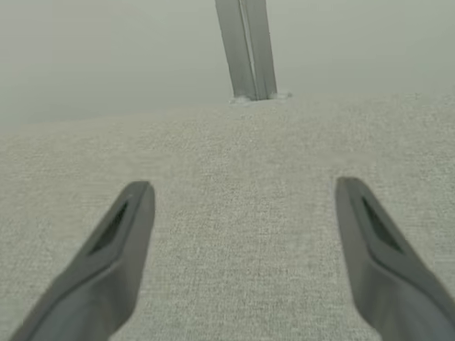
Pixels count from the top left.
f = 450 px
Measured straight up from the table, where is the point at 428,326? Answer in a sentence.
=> Its height is 128 mm.
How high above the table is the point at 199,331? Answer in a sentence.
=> Its height is 0 mm.
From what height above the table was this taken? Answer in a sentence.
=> It's 192 mm up.
